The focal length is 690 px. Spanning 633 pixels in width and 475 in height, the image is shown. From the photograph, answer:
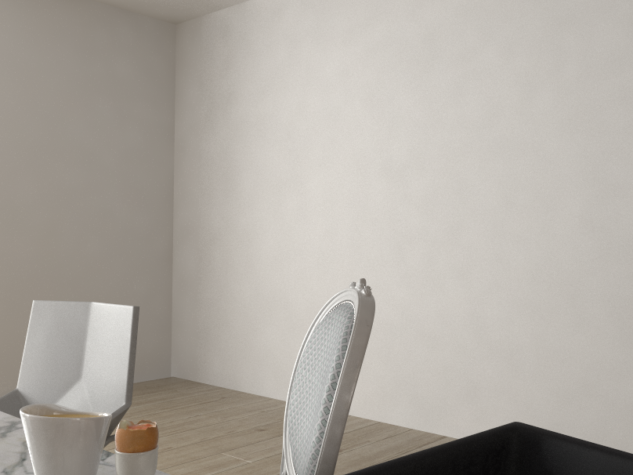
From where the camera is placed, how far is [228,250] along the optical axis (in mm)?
4328

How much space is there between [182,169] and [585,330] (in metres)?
2.85

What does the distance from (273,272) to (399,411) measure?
1.12m

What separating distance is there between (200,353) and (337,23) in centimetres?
222

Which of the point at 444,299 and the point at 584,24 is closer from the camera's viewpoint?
the point at 584,24

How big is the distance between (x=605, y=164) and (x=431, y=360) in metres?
1.21

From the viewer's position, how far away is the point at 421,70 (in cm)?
335

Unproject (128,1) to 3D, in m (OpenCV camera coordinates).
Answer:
(-1.15, -1.45, 4.28)

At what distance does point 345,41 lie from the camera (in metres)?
3.69

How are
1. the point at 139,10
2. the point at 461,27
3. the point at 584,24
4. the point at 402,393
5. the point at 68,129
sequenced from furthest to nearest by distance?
the point at 139,10
the point at 68,129
the point at 402,393
the point at 461,27
the point at 584,24

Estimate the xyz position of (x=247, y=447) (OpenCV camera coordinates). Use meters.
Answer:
(-0.30, 0.92, 3.09)

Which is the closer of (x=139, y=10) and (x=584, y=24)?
(x=584, y=24)

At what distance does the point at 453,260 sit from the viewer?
3.22 metres

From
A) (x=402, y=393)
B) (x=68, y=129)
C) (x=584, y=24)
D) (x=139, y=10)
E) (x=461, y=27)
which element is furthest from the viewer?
(x=139, y=10)

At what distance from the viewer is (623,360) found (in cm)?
269

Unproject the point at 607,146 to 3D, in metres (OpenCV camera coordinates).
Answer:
(1.17, -0.36, 2.74)

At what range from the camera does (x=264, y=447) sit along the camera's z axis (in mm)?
3085

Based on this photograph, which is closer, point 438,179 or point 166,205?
point 438,179

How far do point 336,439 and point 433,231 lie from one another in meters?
2.30

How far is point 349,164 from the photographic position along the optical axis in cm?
367

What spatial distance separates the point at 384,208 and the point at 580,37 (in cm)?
122

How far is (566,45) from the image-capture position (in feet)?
9.37

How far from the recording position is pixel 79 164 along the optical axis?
13.9 ft
